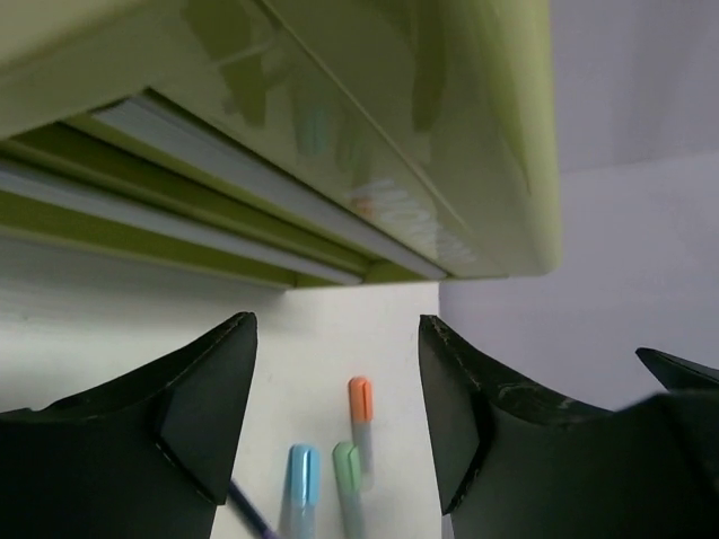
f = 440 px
Query: If I'm looking through this camera, how far away is the point at [294, 346]?
Result: 370 mm
Query: What depth does the camera see the point at [627, 264] at?
Result: 762 mm
Query: Please estimate how far the point at [155, 150] lies from the point at [627, 264].
Result: 814 mm
Query: Who's farther from the camera here, the point at [44, 26] or the point at [155, 150]?
Result: The point at [155, 150]
Query: Quick one: the point at [160, 20] nearer the lens than the point at [227, 106]? Answer yes or no.
Result: Yes
Query: Say the depth of the point at [18, 85].
Result: 75 mm
